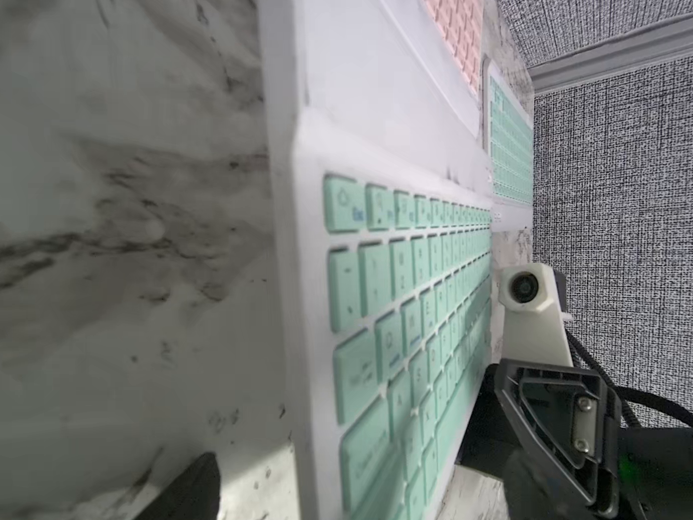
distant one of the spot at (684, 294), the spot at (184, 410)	the spot at (684, 294)
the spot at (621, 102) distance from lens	53.2 cm
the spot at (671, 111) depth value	49.8 cm
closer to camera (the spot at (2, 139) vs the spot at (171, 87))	the spot at (2, 139)
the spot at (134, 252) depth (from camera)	8.1 cm
